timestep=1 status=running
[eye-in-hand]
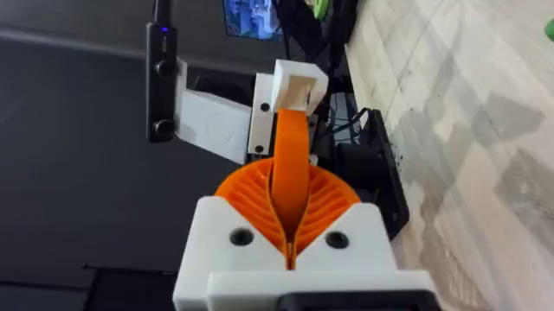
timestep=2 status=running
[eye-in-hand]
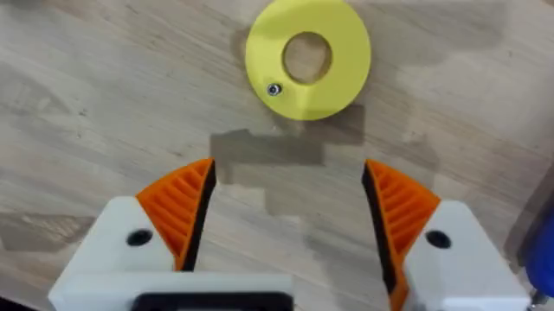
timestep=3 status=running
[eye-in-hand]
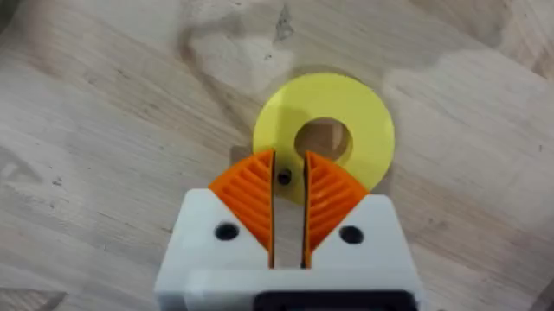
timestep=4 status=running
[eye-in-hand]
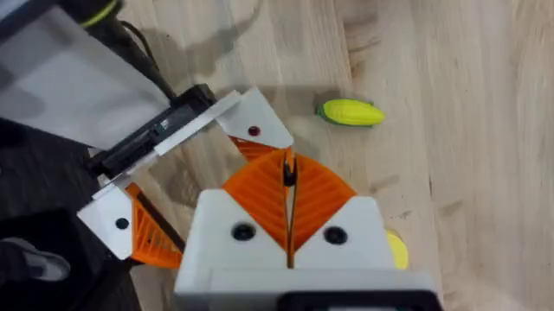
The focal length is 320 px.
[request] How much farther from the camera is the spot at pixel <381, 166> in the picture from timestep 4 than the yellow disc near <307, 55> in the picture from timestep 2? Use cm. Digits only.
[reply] 21.2
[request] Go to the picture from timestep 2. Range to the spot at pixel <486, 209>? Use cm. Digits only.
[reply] 27.6
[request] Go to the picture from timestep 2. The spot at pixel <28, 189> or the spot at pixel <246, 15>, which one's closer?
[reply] spot at pixel <246, 15>
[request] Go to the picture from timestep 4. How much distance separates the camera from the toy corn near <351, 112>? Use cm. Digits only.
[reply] 40.3
